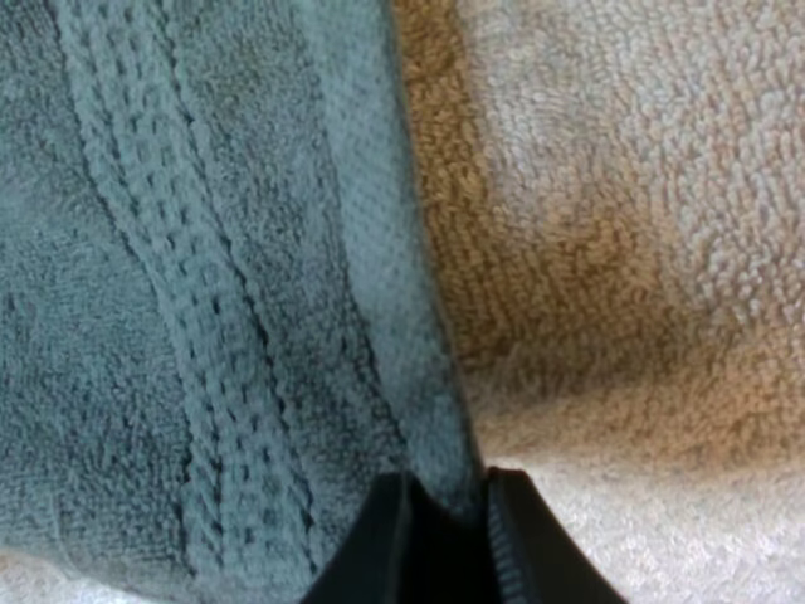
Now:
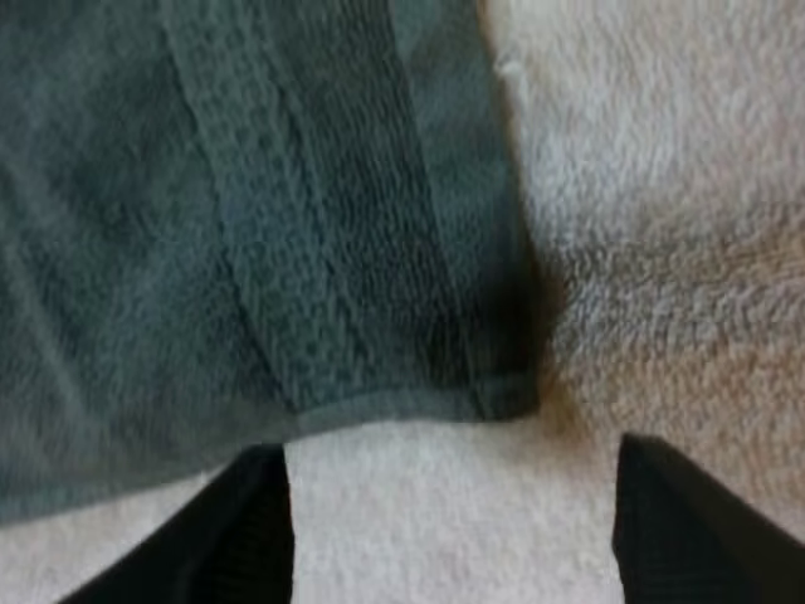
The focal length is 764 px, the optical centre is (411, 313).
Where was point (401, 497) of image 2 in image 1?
out of view
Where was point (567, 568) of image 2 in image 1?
out of view
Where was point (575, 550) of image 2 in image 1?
out of view
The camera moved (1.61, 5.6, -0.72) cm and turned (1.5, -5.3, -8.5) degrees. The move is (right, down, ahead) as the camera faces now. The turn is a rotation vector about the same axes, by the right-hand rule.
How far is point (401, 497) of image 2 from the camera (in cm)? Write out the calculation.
Match in image 1: out of view, so can't triangulate
Estimated depth ≈ 19.8 cm
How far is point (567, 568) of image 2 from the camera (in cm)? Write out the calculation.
Match in image 1: out of view, so can't triangulate
Estimated depth ≈ 18.5 cm
